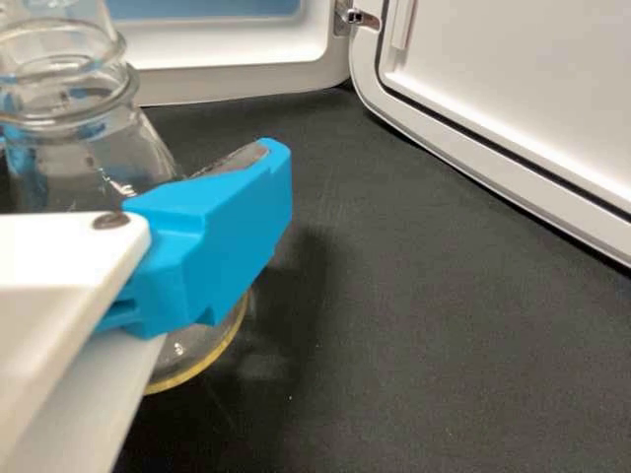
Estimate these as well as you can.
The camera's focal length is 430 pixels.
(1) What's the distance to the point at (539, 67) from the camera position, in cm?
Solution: Its depth is about 20.1 centimeters.
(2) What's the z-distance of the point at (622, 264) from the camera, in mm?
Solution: It's roughly 213 millimeters from the lens.
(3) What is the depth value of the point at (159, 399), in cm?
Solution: It's 16.0 centimeters away.
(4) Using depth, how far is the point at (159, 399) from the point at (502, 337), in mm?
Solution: The distance is about 140 millimeters.
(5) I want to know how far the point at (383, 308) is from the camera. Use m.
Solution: 0.191 meters or so.
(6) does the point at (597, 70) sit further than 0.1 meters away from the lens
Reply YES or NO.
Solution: YES
